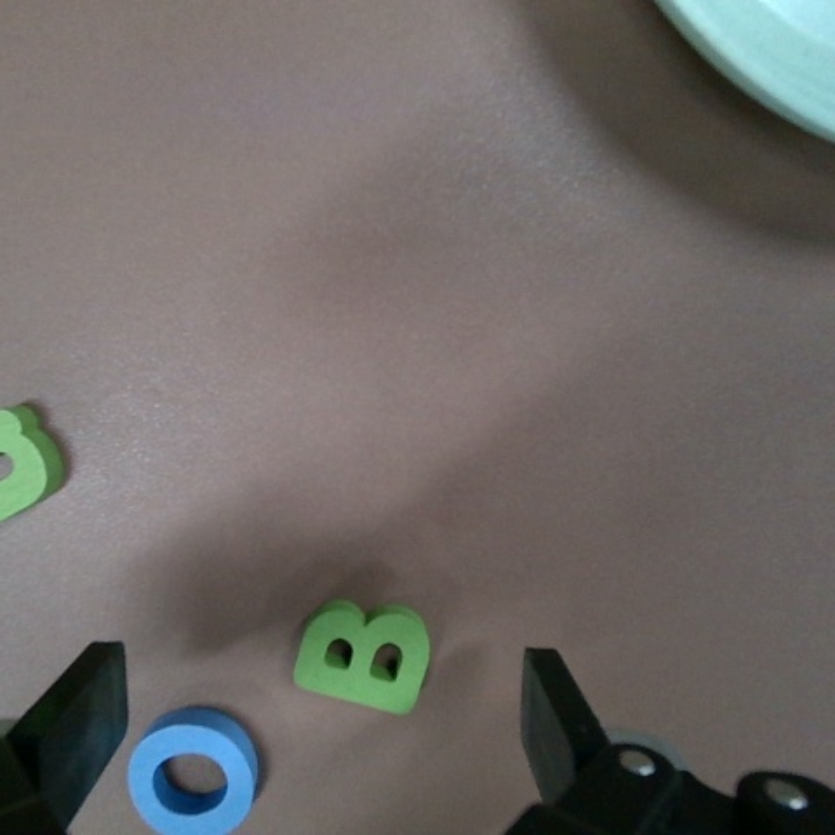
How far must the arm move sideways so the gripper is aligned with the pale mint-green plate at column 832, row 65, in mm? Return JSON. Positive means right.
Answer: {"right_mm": 108}
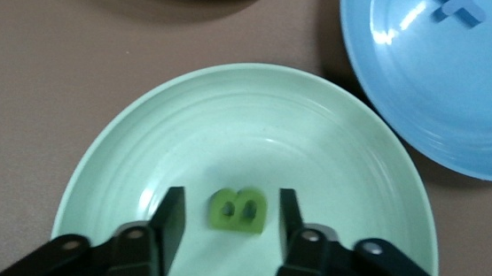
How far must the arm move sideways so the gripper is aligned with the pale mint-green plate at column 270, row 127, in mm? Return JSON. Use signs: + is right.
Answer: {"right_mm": 21}
